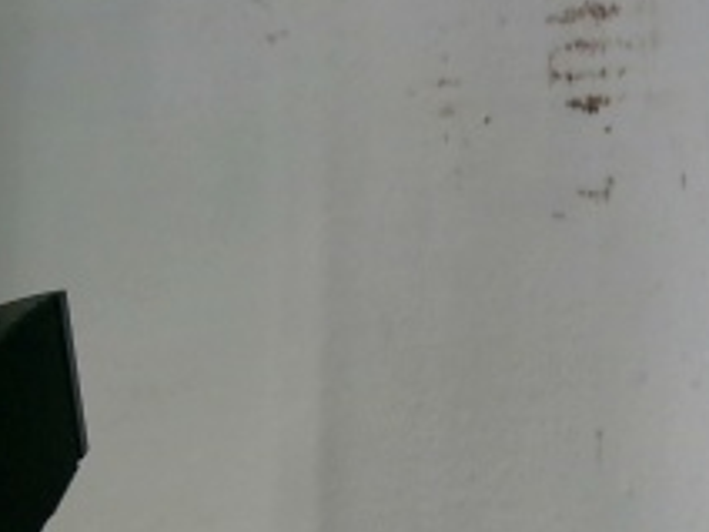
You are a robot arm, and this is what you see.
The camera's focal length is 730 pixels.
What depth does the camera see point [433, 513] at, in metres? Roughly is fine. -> around 0.27 metres
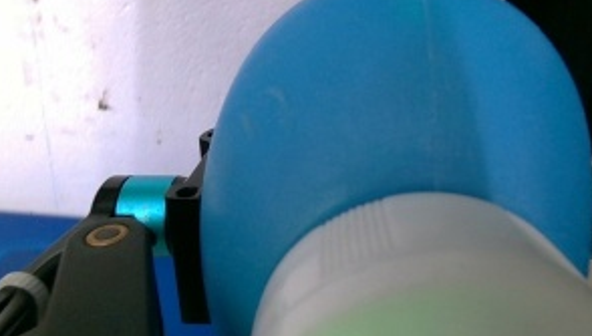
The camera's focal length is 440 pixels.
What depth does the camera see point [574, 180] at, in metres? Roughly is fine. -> around 0.08 metres
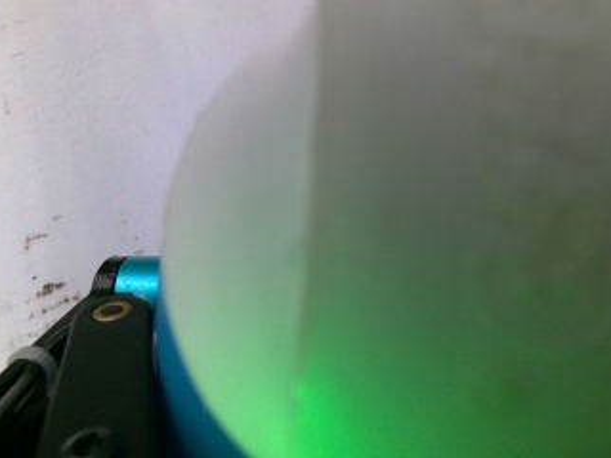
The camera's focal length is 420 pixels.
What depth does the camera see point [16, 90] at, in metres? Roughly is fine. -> around 0.27 metres
